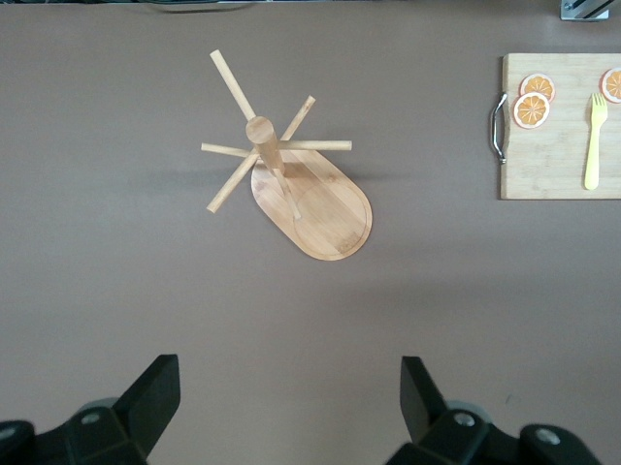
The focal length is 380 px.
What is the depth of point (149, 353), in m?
0.62
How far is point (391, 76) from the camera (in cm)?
61.4
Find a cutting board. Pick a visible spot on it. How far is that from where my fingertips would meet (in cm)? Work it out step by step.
Where the fingertips would meet: at (289, 378), depth ≈ 16.4 cm
Cutting board: at (546, 155), depth ≈ 61.8 cm
Forward = object depth − fingertip depth = 61.8 − 16.4 = 45.4 cm
Right of the fingertips ≈ 39.6 cm
Down from the fingertips ≈ -19.7 cm
Straight-line distance = √(forward² + right² + down²) = √(45.4² + 39.6² + (-19.7)²) = 63.4 cm
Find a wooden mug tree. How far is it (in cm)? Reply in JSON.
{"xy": [305, 194], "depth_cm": 60.7}
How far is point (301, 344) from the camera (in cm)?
63.3
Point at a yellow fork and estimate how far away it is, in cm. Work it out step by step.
Pixel: (598, 104)
Edges: (591, 189), (600, 94)
Apparent size = √((600 − 591)² + (189 − 94)²) = 95 px
True size ≈ 15.7 cm
Depth = focal length × true size / apparent size = 380 × 15.7 / 95 = 62.8 cm
